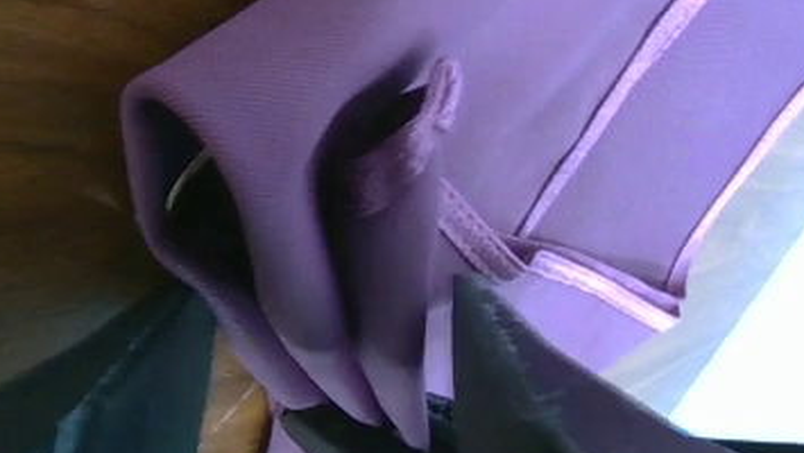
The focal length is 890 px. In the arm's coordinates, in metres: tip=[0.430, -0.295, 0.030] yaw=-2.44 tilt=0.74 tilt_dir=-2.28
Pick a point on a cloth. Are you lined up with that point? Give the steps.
Cloth: pixel (526, 82)
Going straight down, the gripper lands at: (267, 235)
Offset right in the picture ≈ 0.063 m
Offset up in the picture ≈ 0.006 m
Picture right, in the arm's axes = (cos(yaw), sin(yaw)) = (cos(-2.44), sin(-2.44)) = (-0.764, -0.645)
Picture up, in the arm's axes = (-sin(yaw), cos(yaw)) = (0.645, -0.764)
Move = offset right · picture right + offset up · picture up = 0.063 · (-0.764, -0.645) + 0.006 · (0.645, -0.764) = (-0.044, -0.045) m
Target = tip + move = (0.430, -0.295) + (-0.044, -0.045) = (0.386, -0.340) m
Length of the move = √((-0.044)² + (-0.045)²) = 0.063 m
Lined up (within 0.02 m)? 0.063 ≥ 0.02, so no
